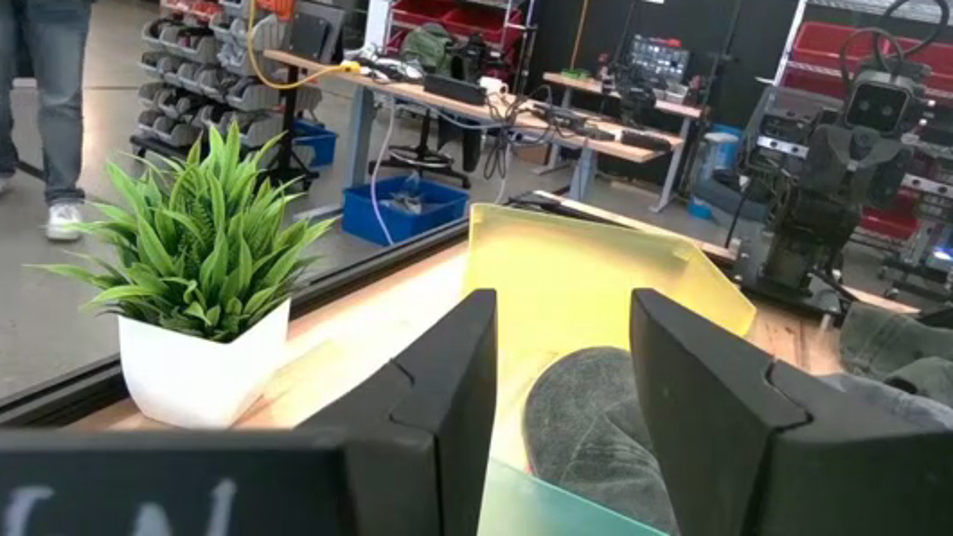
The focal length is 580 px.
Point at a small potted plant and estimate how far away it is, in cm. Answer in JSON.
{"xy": [195, 285], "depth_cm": 29.1}
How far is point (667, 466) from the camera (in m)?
0.087
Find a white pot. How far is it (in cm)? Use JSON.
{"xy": [195, 380], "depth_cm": 31.8}
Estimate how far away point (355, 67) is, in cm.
282.9
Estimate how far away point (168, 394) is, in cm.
32.6
